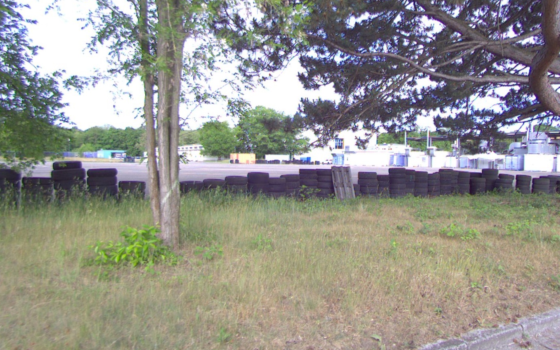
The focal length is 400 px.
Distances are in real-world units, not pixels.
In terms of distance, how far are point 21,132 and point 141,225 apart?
10.6ft

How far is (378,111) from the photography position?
43.3 feet

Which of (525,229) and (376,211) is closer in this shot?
(525,229)

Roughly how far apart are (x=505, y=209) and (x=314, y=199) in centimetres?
464

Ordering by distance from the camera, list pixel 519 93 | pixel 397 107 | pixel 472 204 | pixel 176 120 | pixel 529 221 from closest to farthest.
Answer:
pixel 176 120, pixel 529 221, pixel 472 204, pixel 397 107, pixel 519 93

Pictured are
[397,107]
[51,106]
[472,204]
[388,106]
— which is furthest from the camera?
[388,106]

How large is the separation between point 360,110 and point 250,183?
3.58m

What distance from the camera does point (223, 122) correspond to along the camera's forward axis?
220 inches

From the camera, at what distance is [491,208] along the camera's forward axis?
871 centimetres

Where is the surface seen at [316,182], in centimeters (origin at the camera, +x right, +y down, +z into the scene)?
(120, 22, 1275)

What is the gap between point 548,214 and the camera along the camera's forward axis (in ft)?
27.5

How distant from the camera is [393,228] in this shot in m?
6.42

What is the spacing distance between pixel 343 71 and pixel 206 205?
4697mm

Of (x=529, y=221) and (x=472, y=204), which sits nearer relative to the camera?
(x=529, y=221)

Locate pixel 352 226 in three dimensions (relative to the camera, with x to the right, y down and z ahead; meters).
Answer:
(1.22, 0.81, 6.57)

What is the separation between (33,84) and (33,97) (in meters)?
0.33

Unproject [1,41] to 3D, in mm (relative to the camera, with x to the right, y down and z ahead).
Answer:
(-4951, -2288, 7273)

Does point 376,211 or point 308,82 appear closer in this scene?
point 376,211

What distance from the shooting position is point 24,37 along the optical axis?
7390 mm

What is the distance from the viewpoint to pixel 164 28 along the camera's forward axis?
2.82 meters

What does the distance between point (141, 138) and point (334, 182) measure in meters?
8.30

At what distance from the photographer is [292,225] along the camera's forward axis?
672cm

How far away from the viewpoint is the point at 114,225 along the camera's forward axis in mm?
6686
